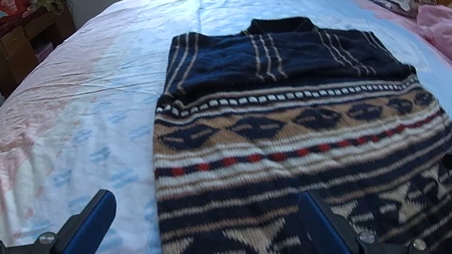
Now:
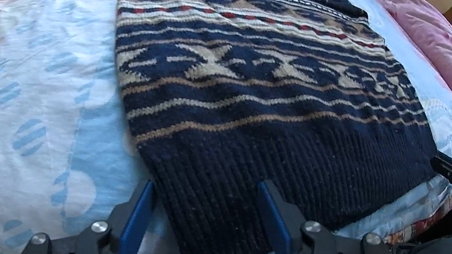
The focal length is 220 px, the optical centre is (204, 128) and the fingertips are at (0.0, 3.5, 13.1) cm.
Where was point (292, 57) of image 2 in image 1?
[351, 206]
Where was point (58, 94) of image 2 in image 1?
out of view
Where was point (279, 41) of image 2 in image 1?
[337, 183]
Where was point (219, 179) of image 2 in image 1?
out of view
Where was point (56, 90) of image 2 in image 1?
out of view
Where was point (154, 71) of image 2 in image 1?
out of view
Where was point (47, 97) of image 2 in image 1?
out of view
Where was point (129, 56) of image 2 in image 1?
[175, 249]
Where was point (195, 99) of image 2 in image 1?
out of view
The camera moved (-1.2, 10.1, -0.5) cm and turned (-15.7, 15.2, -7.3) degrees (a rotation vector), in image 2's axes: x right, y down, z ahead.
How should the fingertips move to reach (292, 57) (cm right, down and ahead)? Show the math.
In image 1: (351, 206)
Lens distortion: too large to triangulate
Depth by eye ≈ 19.2 cm
Right of the camera ≈ 8.4 cm
Down from the camera ≈ -6.8 cm
From the fingertips = (right, down, depth) − fingertips = (8.4, -6.8, 19.2) − (0.0, 3.5, 13.1) = (8.4, -10.3, 6.1) cm
Is that point where the fingertips would close? no
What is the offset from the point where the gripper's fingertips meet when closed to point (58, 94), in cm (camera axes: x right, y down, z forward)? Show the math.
In image 1: out of view, so can't triangulate
Depth by eye ≈ 14.0 cm
Right of the camera ≈ -11.2 cm
Down from the camera ≈ -2.6 cm
From the fingertips = (right, down, depth) − fingertips = (-11.2, -2.6, 14.0) − (0.0, 3.5, 13.1) = (-11.2, -6.1, 0.9) cm
Is that point where the fingertips would close? no
